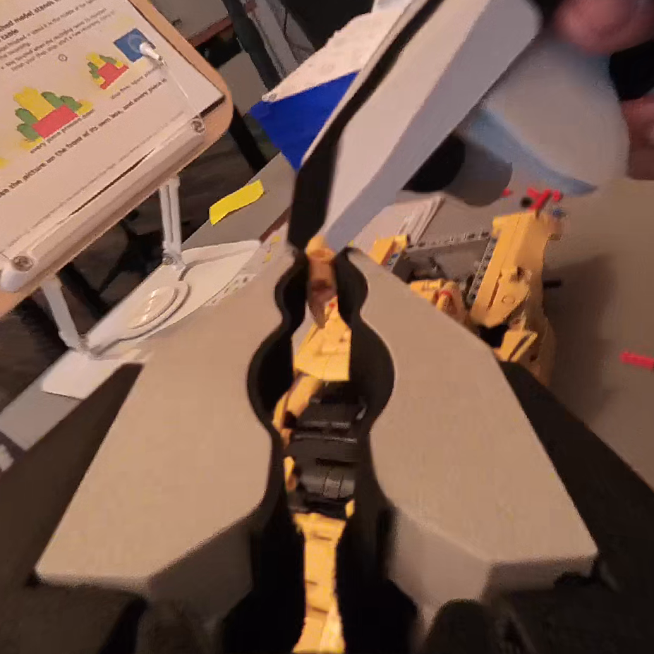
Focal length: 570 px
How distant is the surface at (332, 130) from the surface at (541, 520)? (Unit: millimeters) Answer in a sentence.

The surface at (541, 520) and the surface at (332, 130) sit about 114mm from each other.

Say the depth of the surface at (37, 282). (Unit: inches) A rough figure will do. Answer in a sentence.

From the lens, the surface at (37, 282) is about 16in away.

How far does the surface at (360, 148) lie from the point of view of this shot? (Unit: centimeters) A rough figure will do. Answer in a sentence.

Seen from the camera, the surface at (360, 148) lies at a depth of 12cm.

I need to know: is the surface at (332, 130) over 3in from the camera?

Yep.

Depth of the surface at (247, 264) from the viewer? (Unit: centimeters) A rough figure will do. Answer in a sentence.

Along the camera's viewing axis, the surface at (247, 264) is 56cm out.

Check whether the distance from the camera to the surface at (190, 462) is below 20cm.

Yep.

